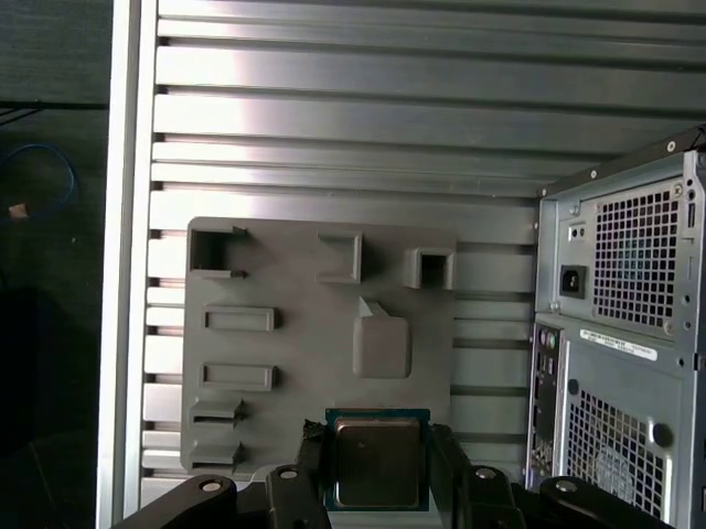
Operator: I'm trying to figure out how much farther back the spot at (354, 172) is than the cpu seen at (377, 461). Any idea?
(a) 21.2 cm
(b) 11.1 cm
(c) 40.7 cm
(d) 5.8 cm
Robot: (a) 21.2 cm
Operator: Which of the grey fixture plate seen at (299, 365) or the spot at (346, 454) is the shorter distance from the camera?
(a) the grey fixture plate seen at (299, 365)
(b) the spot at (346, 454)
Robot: (b) the spot at (346, 454)
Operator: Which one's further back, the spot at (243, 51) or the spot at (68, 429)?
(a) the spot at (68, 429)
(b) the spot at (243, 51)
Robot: (a) the spot at (68, 429)
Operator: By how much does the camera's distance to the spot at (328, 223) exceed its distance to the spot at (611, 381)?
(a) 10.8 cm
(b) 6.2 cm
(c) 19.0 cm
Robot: (a) 10.8 cm
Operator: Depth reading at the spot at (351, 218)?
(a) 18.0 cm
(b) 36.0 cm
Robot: (b) 36.0 cm
